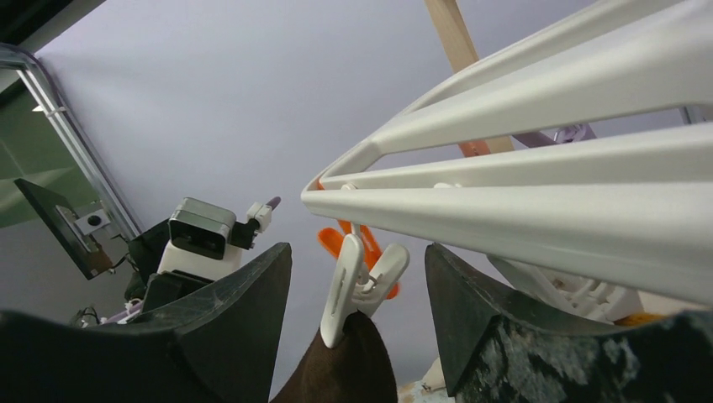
Question: How far back from the lens is pixel x=304, y=278?
A. 501 mm
B. 754 mm
Answer: B. 754 mm

Question: How far back from the lens is pixel x=413, y=379?
A. 1264 mm
B. 771 mm
C. 2072 mm
D. 3396 mm
Answer: B. 771 mm

Question: How far back from the lens is pixel x=1, y=198?
A. 4621 mm
B. 2496 mm
C. 1348 mm
Answer: B. 2496 mm

Question: How far back from the lens is pixel x=113, y=162?
A. 292 mm
B. 181 mm
C. 472 mm
D. 763 mm
Answer: D. 763 mm

Question: How far back from the lens is pixel x=176, y=49?
A. 1207 mm
B. 2150 mm
C. 677 mm
Answer: C. 677 mm

